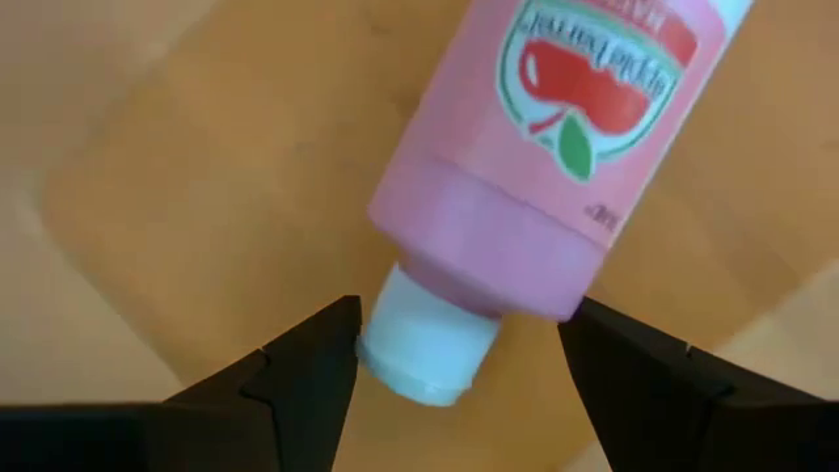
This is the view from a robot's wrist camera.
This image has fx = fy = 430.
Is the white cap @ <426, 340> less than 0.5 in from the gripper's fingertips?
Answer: No.
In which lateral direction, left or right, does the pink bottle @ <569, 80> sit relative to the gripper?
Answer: Right, no doubt.
